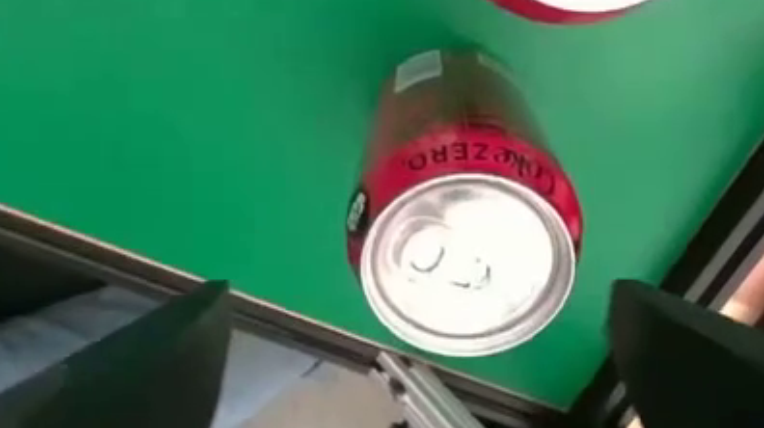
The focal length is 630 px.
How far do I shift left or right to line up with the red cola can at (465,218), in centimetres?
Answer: 1.3 cm to the right
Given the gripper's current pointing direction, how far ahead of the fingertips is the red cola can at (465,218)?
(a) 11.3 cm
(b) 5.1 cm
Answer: b
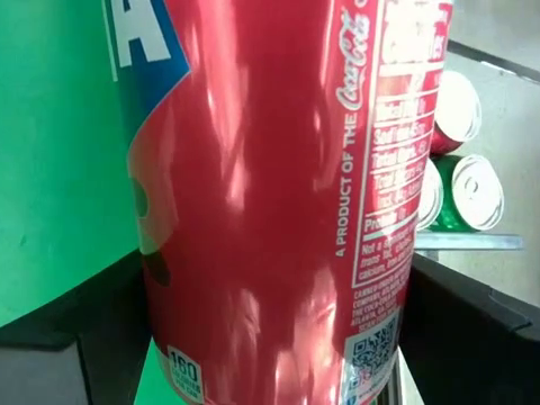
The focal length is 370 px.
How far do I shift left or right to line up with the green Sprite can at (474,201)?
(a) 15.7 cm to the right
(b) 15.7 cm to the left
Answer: a
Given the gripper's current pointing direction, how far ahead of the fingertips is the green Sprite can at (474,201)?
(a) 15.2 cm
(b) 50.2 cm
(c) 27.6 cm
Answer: a
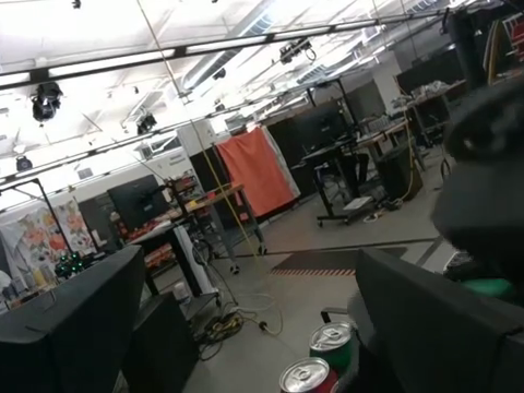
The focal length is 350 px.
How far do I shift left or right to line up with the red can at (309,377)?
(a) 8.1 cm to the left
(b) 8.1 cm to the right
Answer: b
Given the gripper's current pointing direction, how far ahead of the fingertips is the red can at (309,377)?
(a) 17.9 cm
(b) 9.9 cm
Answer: a
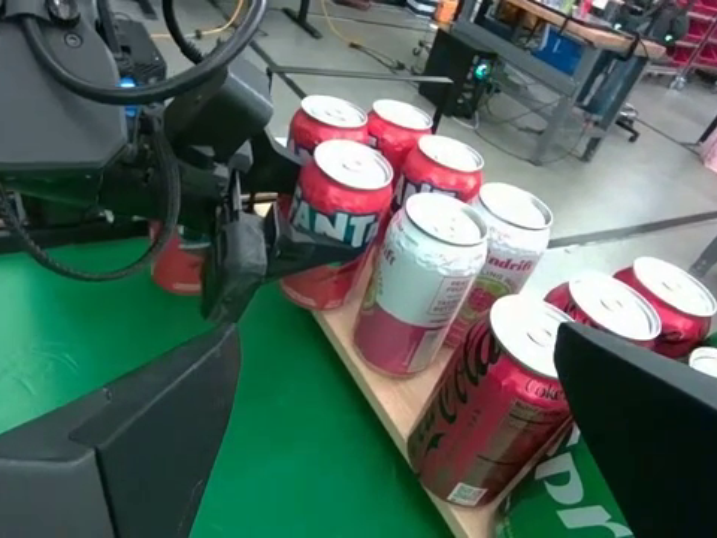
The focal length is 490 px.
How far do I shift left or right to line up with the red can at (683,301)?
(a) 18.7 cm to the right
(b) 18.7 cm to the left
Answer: a
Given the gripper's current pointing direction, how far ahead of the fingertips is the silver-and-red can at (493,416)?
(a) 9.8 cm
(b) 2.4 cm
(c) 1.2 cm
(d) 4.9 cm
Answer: a
